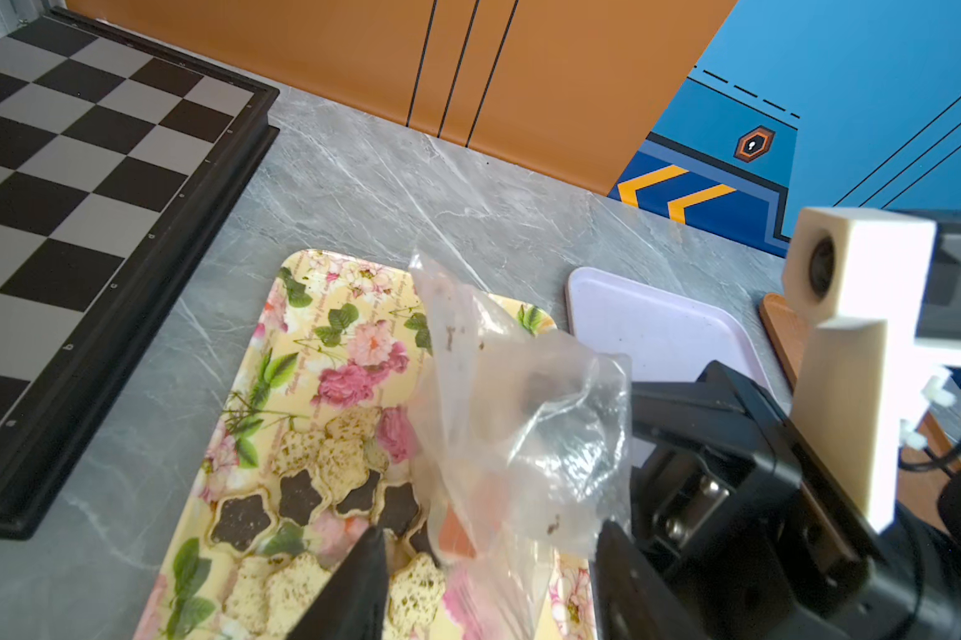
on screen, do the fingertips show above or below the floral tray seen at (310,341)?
below
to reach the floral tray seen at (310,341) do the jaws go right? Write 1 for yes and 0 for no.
0
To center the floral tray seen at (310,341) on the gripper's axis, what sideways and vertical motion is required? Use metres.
0.121 metres to the left, then 0.056 metres down
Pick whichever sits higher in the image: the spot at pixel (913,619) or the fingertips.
the fingertips
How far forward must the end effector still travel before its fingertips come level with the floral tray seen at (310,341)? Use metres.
0.175 metres
